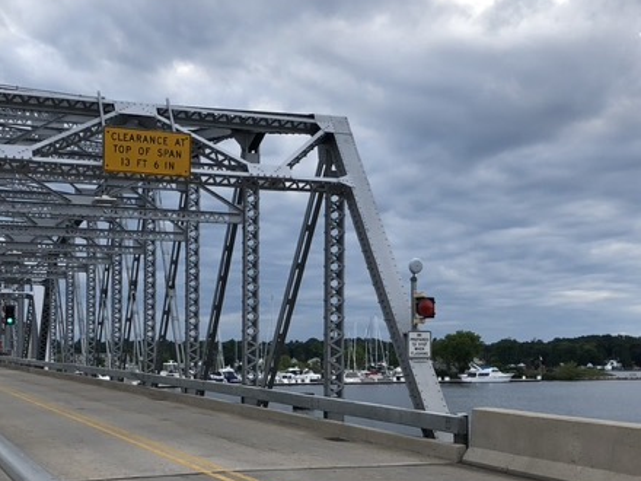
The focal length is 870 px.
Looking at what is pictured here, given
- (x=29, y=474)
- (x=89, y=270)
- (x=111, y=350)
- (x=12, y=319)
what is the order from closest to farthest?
(x=29, y=474), (x=111, y=350), (x=89, y=270), (x=12, y=319)

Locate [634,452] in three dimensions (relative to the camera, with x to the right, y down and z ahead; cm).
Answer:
(341, 231, 948)

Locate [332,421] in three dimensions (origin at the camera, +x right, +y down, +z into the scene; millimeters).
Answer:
(224, 3280, 15529)

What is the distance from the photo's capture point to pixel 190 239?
27.3 meters

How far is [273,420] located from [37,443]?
5621 millimetres

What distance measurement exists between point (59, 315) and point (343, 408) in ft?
128

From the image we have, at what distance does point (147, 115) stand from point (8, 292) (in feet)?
152

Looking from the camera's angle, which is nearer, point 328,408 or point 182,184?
point 328,408

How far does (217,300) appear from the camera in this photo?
2436 cm

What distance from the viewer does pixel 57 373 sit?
41.6m

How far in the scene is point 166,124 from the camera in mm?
18748

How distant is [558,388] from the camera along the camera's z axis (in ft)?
212

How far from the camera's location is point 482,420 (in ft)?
38.8

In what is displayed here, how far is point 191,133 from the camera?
18.8 meters

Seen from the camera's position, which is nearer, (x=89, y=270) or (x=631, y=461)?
(x=631, y=461)

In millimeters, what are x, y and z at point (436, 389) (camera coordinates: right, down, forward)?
(2192, 2835, 16426)

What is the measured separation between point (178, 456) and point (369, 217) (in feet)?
26.0

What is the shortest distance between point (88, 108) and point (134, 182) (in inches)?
109

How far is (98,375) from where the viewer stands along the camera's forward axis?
3139 cm

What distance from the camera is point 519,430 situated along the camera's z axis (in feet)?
36.6

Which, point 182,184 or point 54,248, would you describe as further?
point 54,248

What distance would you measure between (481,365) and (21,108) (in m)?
60.0

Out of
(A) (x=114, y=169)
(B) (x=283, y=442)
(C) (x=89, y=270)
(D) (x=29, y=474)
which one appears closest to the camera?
(D) (x=29, y=474)
